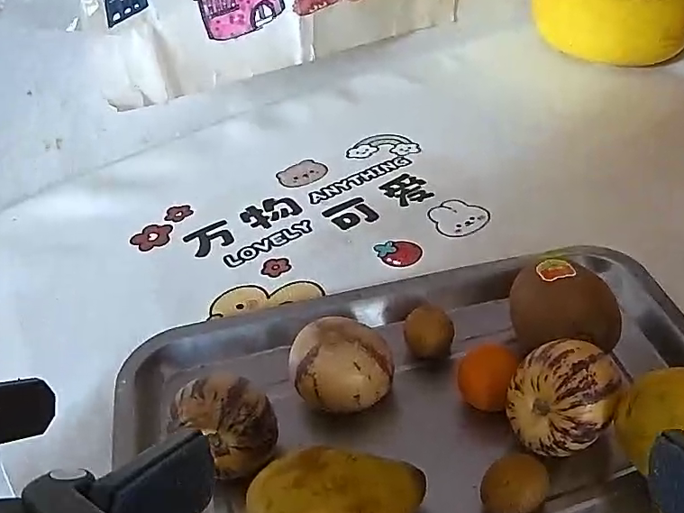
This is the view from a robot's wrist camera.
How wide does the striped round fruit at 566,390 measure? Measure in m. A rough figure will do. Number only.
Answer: 0.05
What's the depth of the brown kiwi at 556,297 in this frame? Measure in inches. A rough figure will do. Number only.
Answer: 13
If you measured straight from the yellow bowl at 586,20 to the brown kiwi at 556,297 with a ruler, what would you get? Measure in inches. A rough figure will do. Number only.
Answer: 15
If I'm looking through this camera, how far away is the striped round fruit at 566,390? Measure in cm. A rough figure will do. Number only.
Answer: 29
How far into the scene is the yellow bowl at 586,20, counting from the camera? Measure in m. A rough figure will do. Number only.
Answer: 0.60
